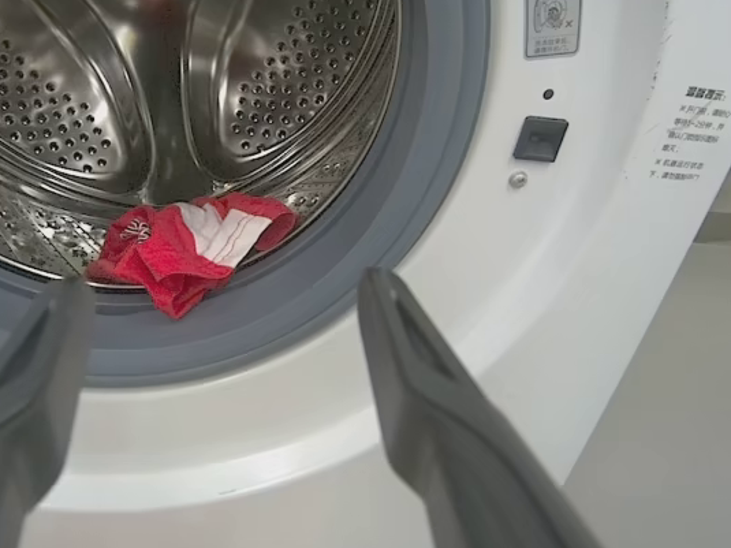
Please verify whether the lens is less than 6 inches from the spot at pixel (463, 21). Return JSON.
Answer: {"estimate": false}
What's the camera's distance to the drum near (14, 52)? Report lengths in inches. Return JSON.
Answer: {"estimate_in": 23.3}
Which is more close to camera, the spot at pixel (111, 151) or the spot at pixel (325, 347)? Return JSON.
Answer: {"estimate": "spot at pixel (325, 347)"}
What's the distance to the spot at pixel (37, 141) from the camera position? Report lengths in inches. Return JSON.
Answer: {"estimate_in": 25.3}
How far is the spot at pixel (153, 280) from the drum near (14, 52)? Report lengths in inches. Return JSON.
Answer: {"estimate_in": 14.9}
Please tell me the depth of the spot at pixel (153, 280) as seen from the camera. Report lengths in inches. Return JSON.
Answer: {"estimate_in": 14.8}
